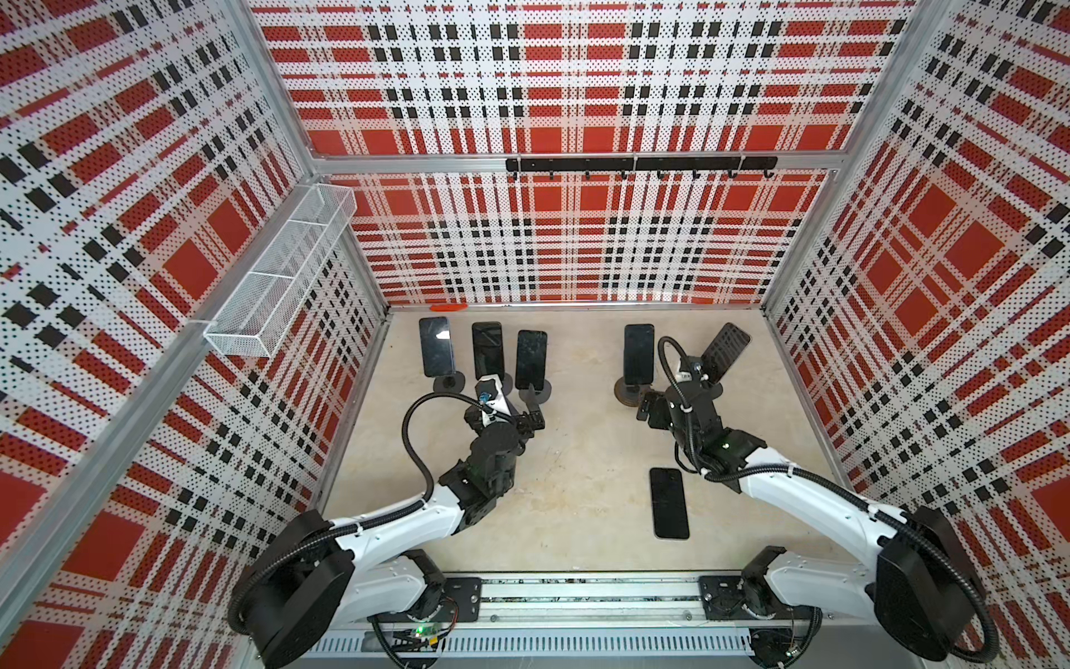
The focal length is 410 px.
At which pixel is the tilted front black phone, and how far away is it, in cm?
(670, 514), 84.3 cm
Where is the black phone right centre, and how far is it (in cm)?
(632, 334), 93.8 cm
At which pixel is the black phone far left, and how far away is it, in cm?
(431, 328), 99.4 cm
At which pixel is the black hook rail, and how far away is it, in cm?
(732, 164), 89.4 cm
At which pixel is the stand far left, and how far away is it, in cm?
(446, 386), 105.2 cm
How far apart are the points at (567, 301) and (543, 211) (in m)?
0.331
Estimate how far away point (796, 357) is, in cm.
115.1
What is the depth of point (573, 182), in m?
0.973
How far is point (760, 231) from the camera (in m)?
1.080
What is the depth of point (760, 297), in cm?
124.9
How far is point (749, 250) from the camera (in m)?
1.132
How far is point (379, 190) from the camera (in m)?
0.981
